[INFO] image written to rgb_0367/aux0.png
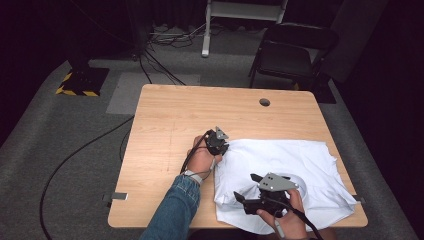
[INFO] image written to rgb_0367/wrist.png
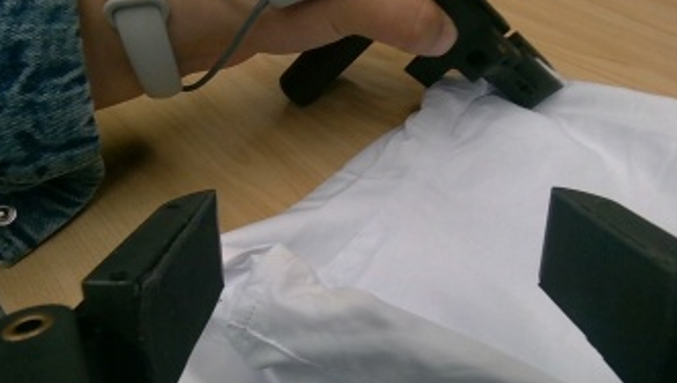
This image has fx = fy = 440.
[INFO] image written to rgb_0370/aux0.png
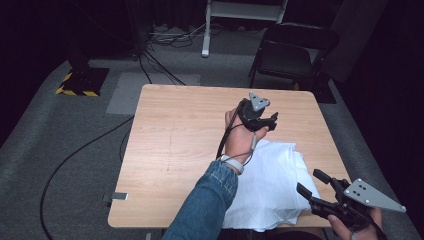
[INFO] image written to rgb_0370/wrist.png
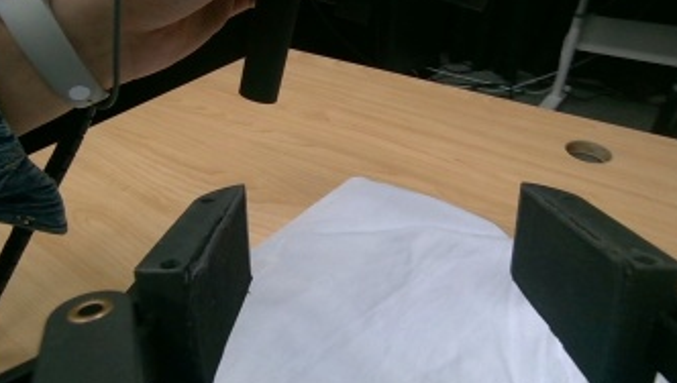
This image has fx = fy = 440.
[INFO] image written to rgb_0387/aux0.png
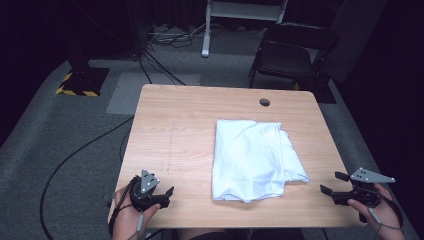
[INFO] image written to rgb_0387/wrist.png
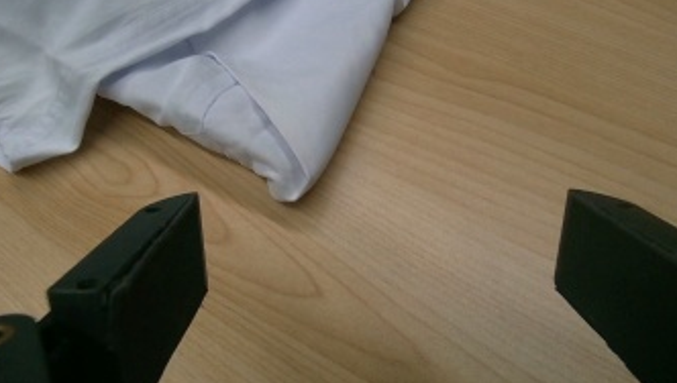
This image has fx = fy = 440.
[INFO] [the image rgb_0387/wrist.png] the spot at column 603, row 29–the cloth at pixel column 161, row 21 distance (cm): 21
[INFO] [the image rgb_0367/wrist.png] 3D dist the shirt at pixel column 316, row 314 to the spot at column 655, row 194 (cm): 18
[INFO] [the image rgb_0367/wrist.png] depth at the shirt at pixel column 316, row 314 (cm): 14
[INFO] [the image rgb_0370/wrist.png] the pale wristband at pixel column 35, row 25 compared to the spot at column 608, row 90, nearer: pale wristband at pixel column 35, row 25
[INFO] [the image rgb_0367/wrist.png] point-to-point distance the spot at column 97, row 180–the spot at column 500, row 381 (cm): 20
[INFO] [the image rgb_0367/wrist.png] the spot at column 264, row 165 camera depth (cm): 24
